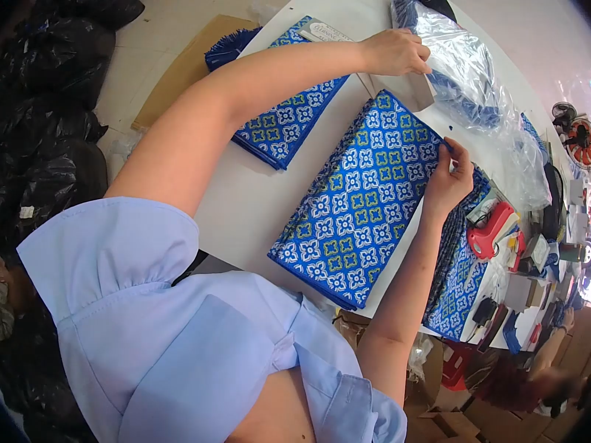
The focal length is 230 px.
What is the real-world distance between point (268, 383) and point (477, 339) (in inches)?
26.04

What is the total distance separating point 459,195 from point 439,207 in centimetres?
3.6

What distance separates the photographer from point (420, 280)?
28.2 centimetres

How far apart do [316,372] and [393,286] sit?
0.662ft

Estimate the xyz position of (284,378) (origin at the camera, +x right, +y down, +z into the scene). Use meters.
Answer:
(-0.009, 0.146, 0.174)

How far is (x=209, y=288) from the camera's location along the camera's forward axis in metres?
0.164

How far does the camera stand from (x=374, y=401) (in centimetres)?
17.8

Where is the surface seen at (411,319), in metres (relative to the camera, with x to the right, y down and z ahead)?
(0.171, 0.144, 0.281)

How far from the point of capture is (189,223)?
148 millimetres

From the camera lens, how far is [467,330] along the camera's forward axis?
0.442 m

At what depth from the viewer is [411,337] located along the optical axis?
28.1 centimetres

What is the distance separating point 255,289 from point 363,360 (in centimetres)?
20.4

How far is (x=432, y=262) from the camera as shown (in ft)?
0.935

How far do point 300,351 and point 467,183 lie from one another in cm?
29.4

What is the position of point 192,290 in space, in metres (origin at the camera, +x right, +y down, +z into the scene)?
(-0.076, 0.051, 0.150)

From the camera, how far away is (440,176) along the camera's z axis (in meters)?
0.262

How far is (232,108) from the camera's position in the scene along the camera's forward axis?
7.02 inches
